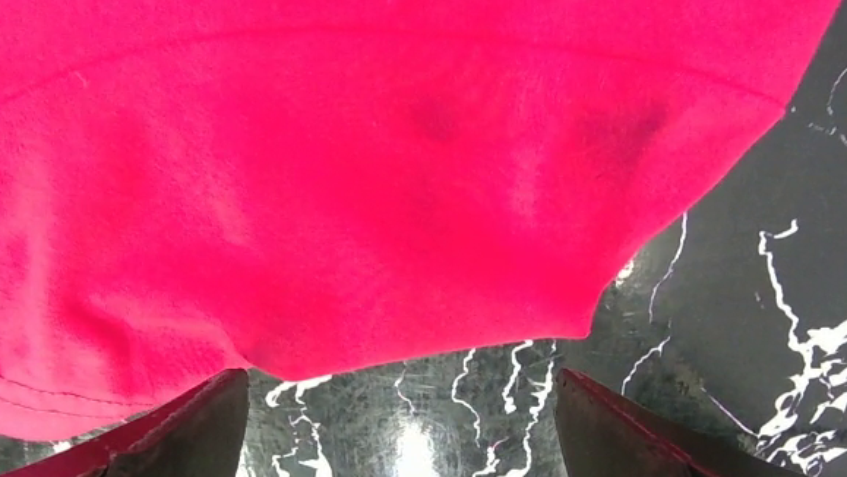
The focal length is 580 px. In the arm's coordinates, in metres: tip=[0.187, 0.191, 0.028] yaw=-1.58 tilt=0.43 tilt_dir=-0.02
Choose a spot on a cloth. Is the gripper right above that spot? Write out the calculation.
Cloth: at (300, 166)
Where the gripper would land: (398, 364)
Error right in the image ≈ -0.023 m
Error up in the image ≈ 0.054 m
Image right, in the arm's axes = (cos(yaw), sin(yaw)) = (cos(-1.58), sin(-1.58)) = (-0.009, -1.000)
Image up, in the arm's axes = (-sin(yaw), cos(yaw)) = (1.000, -0.009)
Move = error right × image right + error up × image up = -0.023 × (-0.009, -1.000) + 0.054 × (1.000, -0.009) = (0.054, 0.023) m
Target = tip + move = (0.187, 0.191) + (0.054, 0.023) = (0.241, 0.214) m
Distance to move = √(0.054² + 0.023²) = 0.059 m
Lined up (within 0.02 m)? 0.059 ≥ 0.02, so no
